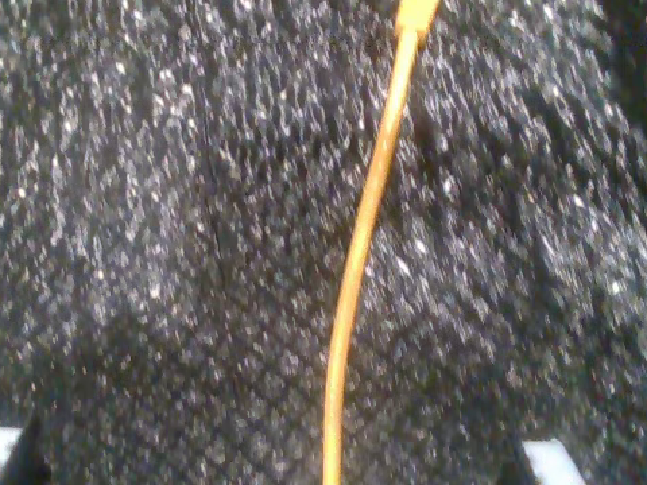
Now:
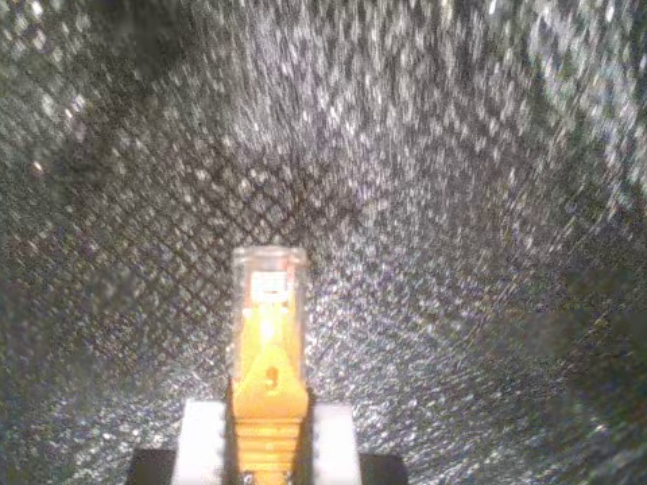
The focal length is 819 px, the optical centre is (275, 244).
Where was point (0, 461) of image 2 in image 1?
out of view
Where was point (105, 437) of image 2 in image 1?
out of view
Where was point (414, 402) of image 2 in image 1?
out of view
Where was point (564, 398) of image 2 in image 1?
out of view
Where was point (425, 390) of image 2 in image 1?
out of view
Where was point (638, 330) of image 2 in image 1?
out of view
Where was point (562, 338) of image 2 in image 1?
out of view
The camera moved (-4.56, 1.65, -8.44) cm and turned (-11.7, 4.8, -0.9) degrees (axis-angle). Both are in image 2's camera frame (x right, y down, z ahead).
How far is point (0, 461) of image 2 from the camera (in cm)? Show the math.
Match in image 1: out of view, so can't triangulate
Estimated depth ≈ 36.2 cm
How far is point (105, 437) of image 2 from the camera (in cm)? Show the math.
Match in image 1: out of view, so can't triangulate
Estimated depth ≈ 36.5 cm
